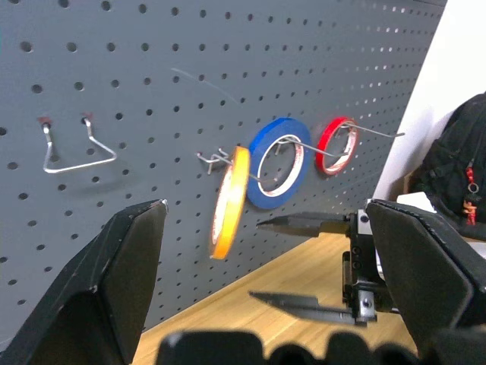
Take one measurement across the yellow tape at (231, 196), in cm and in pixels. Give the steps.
Real size ~ 9.8 cm
Opposite edges: (215, 258), (244, 148)
Apparent size = sqrt((244 - 215)**2 + (258 - 148)**2) = 114 px
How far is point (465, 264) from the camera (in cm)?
6.5
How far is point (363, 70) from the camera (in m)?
0.401
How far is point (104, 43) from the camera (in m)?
0.202
